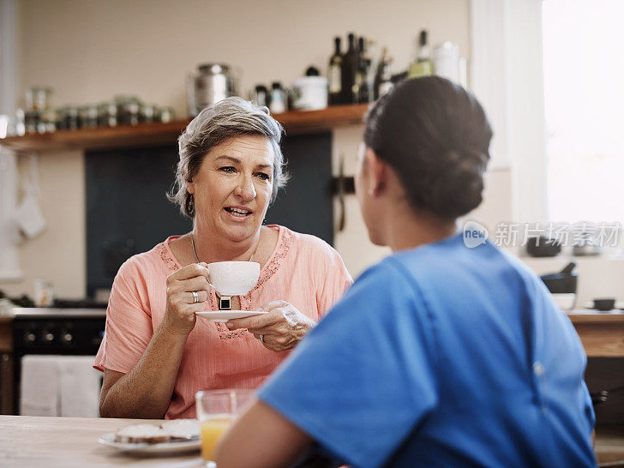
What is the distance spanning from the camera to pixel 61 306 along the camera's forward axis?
3.58 meters

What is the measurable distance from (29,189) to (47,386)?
1570 mm

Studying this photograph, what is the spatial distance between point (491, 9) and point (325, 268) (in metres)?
2.31

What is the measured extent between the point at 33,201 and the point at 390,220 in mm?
3875

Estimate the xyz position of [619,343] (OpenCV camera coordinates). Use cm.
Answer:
(124, 44, 260)

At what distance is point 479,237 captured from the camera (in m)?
0.83

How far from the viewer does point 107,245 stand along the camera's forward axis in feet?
12.9

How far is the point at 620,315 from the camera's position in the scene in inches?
100

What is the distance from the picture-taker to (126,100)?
387 centimetres

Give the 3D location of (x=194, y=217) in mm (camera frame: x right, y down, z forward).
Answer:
(-332, -47, 1810)

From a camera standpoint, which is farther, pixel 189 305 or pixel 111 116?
pixel 111 116

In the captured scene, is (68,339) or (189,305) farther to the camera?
(68,339)

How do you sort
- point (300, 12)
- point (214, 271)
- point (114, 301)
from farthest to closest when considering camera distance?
point (300, 12) > point (114, 301) > point (214, 271)

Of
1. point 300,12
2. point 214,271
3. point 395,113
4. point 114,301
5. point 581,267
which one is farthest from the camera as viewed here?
point 300,12

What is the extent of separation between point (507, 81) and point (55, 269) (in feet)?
9.87

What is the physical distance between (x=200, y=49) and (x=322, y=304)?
2.75m

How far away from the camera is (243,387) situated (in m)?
1.53

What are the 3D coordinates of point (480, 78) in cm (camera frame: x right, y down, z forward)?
(89, -82, 340)

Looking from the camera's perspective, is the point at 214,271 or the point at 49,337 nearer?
the point at 214,271

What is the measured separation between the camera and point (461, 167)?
819 mm

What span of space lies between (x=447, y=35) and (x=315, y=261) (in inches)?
87.6

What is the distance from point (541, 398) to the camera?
737 mm

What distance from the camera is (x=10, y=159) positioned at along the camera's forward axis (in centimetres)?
430
